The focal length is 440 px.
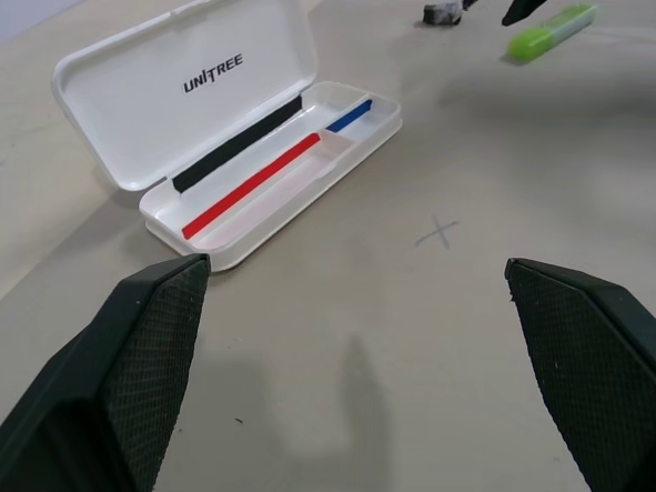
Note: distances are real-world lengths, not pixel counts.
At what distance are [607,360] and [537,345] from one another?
21mm

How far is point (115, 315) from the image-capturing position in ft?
0.22

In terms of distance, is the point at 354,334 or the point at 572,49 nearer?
the point at 354,334

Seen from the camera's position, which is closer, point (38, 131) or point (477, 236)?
point (477, 236)

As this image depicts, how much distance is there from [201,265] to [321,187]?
184 millimetres

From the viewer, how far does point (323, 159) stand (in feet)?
1.00

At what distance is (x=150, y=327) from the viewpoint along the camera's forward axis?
0.229ft

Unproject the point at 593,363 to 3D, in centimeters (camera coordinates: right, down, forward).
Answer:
(4.3, 1.9, 7.1)

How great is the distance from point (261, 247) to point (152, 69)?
11.9cm

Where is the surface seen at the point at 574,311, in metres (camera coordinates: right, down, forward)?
(0.043, 0.012, 0.076)

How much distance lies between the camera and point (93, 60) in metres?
0.22

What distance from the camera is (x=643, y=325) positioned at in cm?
6.7

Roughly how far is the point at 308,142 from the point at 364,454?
0.21m

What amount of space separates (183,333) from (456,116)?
0.28m

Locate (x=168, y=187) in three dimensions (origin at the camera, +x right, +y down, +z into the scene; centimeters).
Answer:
(-10.3, -3.8, 28.3)

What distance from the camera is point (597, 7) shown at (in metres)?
0.41

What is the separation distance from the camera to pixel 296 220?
0.27 metres

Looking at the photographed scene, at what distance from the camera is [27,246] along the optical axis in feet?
0.93

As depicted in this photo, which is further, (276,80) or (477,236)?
(276,80)

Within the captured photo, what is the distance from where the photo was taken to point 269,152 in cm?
31.6

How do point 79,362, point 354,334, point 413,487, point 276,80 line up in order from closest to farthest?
point 79,362 → point 413,487 → point 354,334 → point 276,80

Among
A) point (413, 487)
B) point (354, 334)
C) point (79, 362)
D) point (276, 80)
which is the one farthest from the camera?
point (276, 80)

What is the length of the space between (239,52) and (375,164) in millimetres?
118
